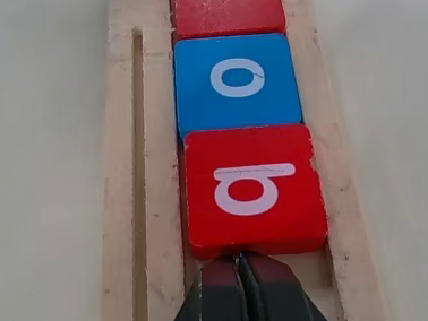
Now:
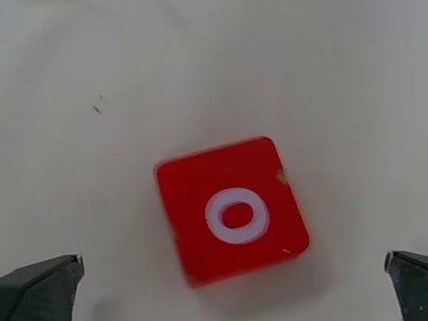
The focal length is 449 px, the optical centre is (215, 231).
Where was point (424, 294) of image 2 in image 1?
on the gripper
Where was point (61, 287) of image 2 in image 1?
on the gripper
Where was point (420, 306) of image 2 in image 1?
on the gripper
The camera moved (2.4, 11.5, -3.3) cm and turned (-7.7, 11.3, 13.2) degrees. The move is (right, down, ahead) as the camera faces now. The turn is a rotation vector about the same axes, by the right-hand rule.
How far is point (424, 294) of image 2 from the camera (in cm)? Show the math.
Same point in image 1: it moves with the camera, so can't triangulate
Depth by eye ≈ 8.8 cm
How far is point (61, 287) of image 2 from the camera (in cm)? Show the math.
Same point in image 1: it moves with the camera, so can't triangulate
Depth by eye ≈ 9.2 cm
